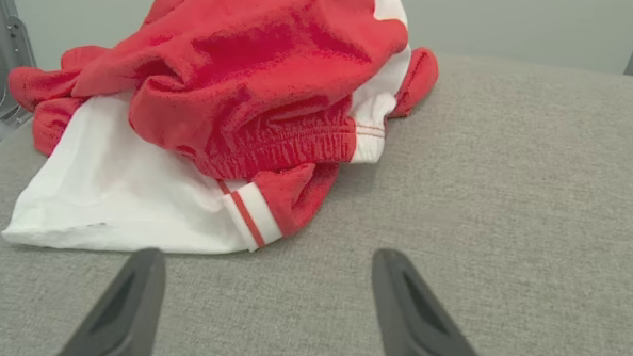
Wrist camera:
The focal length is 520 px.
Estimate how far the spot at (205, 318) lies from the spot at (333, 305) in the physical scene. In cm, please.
Around 5.3 cm.
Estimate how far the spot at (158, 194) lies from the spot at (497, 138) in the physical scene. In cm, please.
Around 20.2 cm.
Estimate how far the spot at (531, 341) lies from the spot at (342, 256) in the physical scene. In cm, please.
Around 8.2 cm.
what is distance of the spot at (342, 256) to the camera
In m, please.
About 0.235 m from the camera.
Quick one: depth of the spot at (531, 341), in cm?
I'd estimate 20.6 cm.
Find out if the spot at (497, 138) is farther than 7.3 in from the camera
yes
